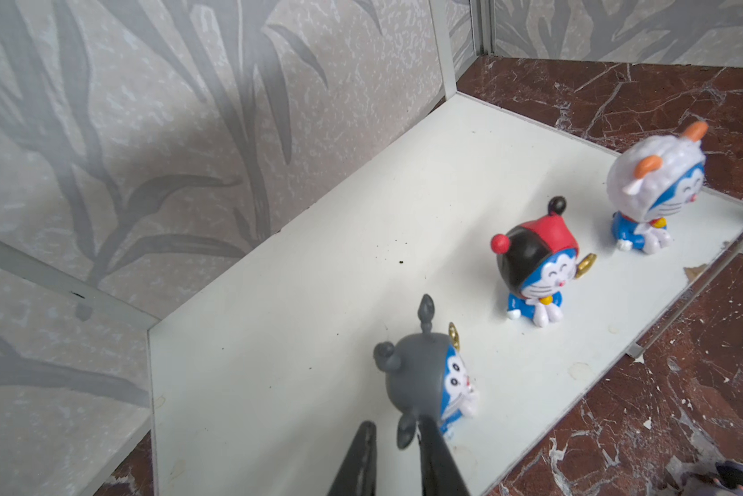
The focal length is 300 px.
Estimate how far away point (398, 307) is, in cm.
16.2
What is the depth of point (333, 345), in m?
0.16
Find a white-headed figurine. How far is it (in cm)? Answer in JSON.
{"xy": [656, 175], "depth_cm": 11.0}
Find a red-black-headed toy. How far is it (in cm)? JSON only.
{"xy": [537, 249], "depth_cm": 10.7}
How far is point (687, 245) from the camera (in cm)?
13.2
